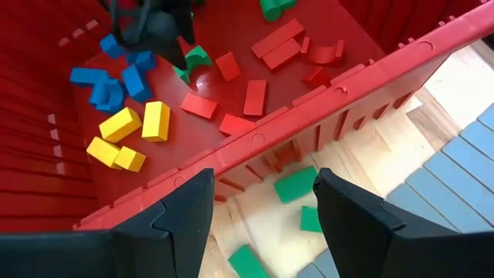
Question: To reach the shorter red block at (197, 105), does the green block at (294, 186) need to go left or right, judging by the image? Return JSON.
Answer: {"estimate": "left"}

Question: Going by the picture alone, is the shorter red block at (197, 105) up or down from the green block at (294, 186)? One word. Return JSON.
Answer: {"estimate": "up"}

